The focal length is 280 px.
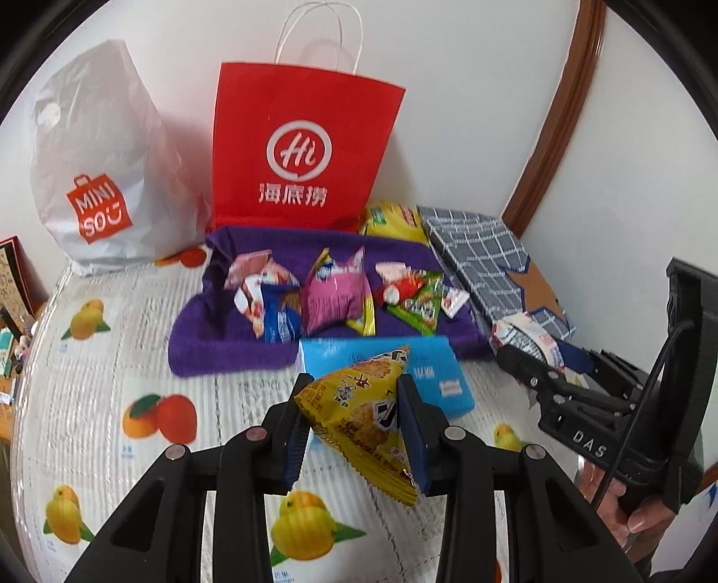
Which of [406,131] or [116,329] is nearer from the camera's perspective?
[116,329]

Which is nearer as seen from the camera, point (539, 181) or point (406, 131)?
point (406, 131)

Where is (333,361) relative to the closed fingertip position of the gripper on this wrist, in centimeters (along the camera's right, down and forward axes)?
(-1.7, 0.7, 9.4)

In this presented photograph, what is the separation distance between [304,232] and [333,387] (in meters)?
0.332

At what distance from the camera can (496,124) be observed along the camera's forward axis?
1.454 ft

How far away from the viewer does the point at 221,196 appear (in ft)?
1.060

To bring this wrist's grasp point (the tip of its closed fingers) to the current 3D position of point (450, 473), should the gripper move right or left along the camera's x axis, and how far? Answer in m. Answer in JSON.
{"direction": "right", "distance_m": 0.026}

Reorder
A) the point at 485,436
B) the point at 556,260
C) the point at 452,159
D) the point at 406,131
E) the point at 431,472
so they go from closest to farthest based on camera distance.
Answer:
the point at 431,472 < the point at 485,436 < the point at 406,131 < the point at 452,159 < the point at 556,260

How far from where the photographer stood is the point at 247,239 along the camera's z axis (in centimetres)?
36.7

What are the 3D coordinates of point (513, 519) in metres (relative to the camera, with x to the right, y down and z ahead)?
(0.043, 0.056, 0.049)

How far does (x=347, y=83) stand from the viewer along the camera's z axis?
9.60 inches

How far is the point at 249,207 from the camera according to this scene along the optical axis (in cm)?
35.0

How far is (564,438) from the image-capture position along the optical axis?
0.314 feet

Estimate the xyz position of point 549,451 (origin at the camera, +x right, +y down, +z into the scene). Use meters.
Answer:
(0.263, 0.188, 0.265)

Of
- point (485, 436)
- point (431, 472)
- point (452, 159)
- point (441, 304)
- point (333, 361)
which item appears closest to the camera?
point (431, 472)

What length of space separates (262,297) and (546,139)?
2.391 ft

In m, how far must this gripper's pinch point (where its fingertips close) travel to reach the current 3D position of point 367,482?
0.147

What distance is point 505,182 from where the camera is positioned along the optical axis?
0.570 metres

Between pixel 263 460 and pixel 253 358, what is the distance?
19.3 centimetres

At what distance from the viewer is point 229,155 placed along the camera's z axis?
0.927 ft

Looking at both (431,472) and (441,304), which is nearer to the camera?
(431,472)

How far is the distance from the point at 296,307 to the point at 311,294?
0.032 m

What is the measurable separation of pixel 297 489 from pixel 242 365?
0.127m

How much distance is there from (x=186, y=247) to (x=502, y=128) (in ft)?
2.209

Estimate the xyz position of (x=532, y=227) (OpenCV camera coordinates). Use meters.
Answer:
(0.477, -0.225, 0.599)

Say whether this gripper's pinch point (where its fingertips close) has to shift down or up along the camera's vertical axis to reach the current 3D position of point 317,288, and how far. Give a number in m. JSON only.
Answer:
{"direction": "up", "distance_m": 0.059}

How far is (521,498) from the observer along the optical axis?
0.050 m
